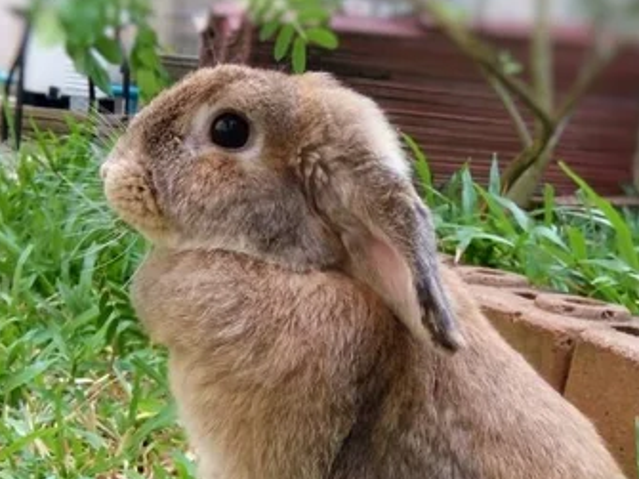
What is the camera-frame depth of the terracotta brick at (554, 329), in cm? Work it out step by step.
Edges: (460, 268), (571, 361)
Actual span parallel to the image plane ≈ 8.1 cm
Span in pixels = √((571 − 460)² + (361 − 268)²) = 145 px
Focal length ≈ 950 px
Distance from the camera = focal length × actual span ÷ span in pixels = 950 × 8.1 ÷ 145 = 53.1 cm
